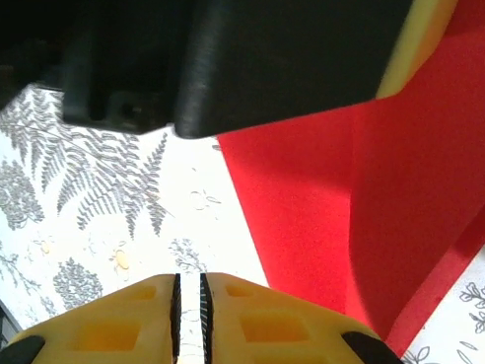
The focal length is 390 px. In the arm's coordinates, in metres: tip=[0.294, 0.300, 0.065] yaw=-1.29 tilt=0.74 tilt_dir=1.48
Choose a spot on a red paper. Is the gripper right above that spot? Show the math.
Red paper: at (311, 204)
Where the gripper would land: (286, 225)
Error right in the image ≈ 0.009 m
Error up in the image ≈ 0.010 m
Image right, in the arm's axes = (cos(yaw), sin(yaw)) = (cos(-1.29), sin(-1.29)) = (0.277, -0.961)
Image up, in the arm's axes = (-sin(yaw), cos(yaw)) = (0.961, 0.277)
Move = error right * image right + error up * image up = 0.009 * (0.277, -0.961) + 0.010 * (0.961, 0.277) = (0.012, -0.006) m
New position = tip + move = (0.294, 0.300) + (0.012, -0.006) = (0.306, 0.294) m
Distance to move = sqrt(0.012^2 + (-0.006)^2) = 0.013 m
Lined up (within 0.02 m)? 0.013 < 0.02, so yes
